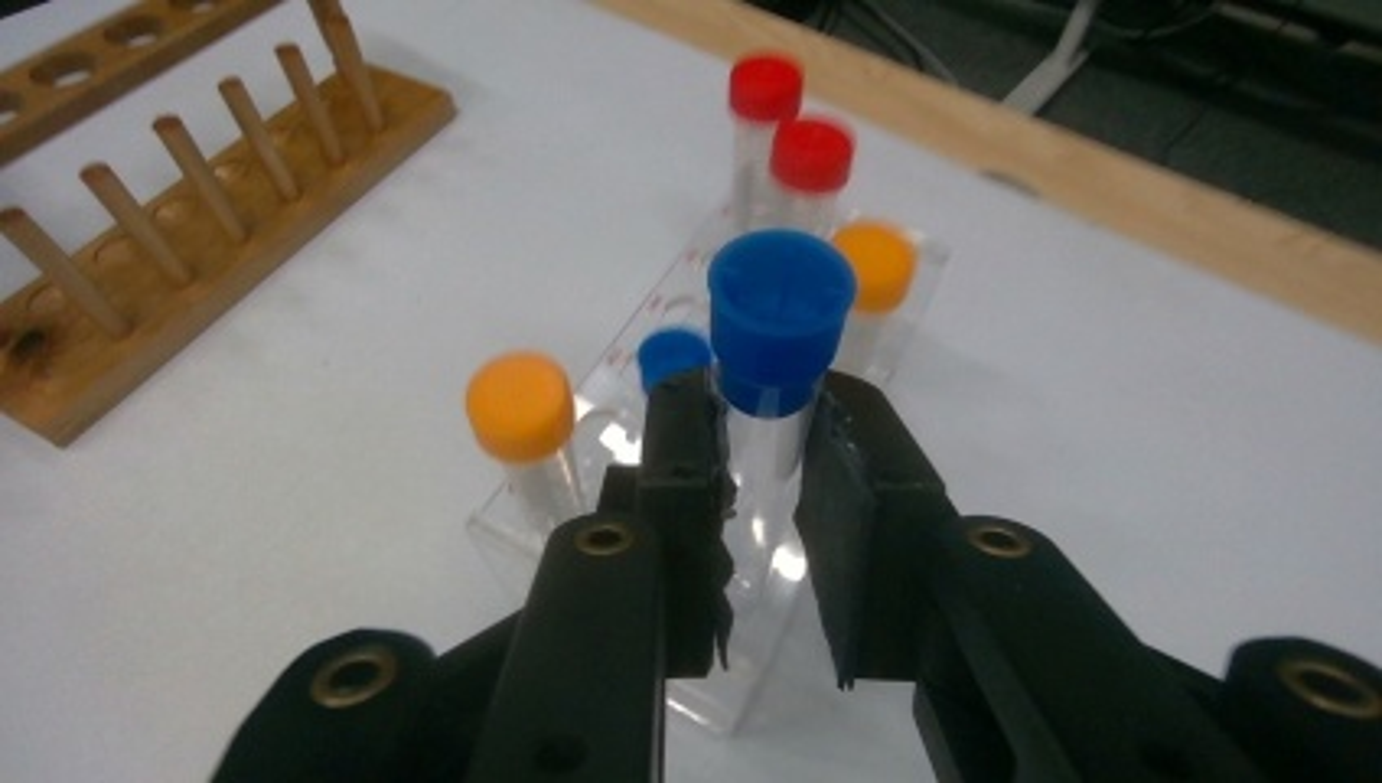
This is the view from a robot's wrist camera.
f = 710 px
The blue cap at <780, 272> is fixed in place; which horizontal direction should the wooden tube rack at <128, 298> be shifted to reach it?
Right

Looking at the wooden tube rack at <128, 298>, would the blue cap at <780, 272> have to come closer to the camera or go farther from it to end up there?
Farther

